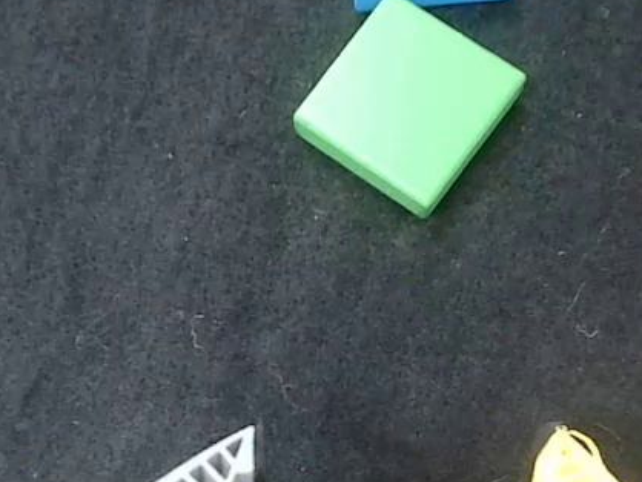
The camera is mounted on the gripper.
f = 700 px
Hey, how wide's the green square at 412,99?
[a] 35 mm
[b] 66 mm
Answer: a
